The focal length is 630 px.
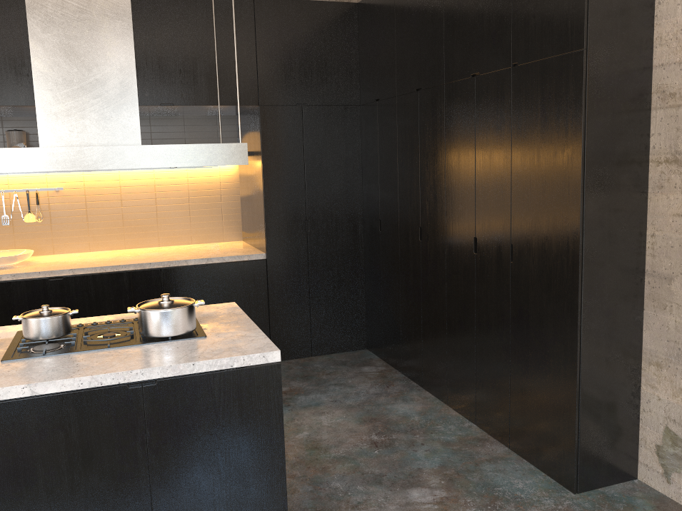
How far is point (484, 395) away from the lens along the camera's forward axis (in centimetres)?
393

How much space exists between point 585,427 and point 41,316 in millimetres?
2636

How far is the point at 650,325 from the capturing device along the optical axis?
3178 mm

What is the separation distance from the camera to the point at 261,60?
16.8 ft

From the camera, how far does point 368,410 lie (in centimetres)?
437

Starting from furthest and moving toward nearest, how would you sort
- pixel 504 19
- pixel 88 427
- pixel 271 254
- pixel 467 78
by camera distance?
pixel 271 254
pixel 467 78
pixel 504 19
pixel 88 427

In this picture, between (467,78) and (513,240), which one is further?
(467,78)

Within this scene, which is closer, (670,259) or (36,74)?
(36,74)

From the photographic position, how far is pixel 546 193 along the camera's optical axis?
10.6ft

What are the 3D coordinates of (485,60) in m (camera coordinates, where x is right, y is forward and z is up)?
(0.83, 3.63, 1.12)

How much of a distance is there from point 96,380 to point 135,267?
279cm

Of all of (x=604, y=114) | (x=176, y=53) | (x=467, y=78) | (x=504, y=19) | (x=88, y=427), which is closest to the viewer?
(x=88, y=427)

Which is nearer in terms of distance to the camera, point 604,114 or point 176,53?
point 604,114

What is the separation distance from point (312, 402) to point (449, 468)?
1310 mm

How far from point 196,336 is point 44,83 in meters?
1.19

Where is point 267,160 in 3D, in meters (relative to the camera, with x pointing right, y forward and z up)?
(-0.61, 5.23, 0.78)

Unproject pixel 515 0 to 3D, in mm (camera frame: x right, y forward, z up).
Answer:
(919, 3323, 1341)

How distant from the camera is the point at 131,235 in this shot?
233 inches

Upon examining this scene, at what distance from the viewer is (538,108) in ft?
10.6

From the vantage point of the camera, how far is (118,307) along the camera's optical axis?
196 inches

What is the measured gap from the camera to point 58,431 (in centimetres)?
232

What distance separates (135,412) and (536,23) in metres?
2.61

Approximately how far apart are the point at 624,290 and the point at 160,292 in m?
3.45
